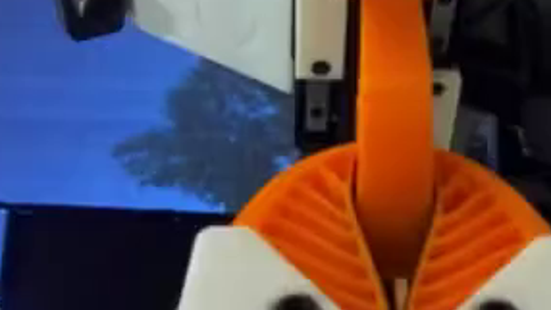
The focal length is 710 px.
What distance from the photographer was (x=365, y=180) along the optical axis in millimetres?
172

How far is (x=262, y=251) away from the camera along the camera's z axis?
0.521 feet

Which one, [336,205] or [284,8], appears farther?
[284,8]

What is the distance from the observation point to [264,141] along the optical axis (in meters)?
2.531

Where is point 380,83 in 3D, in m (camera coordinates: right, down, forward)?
(0.026, -0.018, 0.175)

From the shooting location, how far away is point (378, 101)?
0.569ft

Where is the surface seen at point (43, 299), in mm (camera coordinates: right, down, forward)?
(-473, 298, 1565)

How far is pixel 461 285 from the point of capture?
153mm

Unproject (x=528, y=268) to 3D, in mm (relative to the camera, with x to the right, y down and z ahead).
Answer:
(55, 25, 147)

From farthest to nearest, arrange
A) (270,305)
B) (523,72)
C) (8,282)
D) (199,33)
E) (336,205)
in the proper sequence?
1. (8,282)
2. (523,72)
3. (199,33)
4. (336,205)
5. (270,305)

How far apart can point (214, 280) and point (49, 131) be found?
8.454ft

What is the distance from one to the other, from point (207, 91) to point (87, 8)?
7.528 feet

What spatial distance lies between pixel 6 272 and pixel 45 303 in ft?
0.355

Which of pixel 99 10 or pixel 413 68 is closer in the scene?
pixel 413 68

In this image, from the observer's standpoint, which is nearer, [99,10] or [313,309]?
[313,309]

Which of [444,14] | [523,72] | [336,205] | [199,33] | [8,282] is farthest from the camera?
[8,282]

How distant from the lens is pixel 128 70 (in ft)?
8.758

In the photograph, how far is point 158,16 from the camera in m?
0.327

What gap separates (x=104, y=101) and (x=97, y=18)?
2.362 metres

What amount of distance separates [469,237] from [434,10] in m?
0.132

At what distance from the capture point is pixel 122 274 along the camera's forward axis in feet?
5.191

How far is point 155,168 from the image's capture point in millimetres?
2537

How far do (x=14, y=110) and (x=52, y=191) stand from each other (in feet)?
1.127
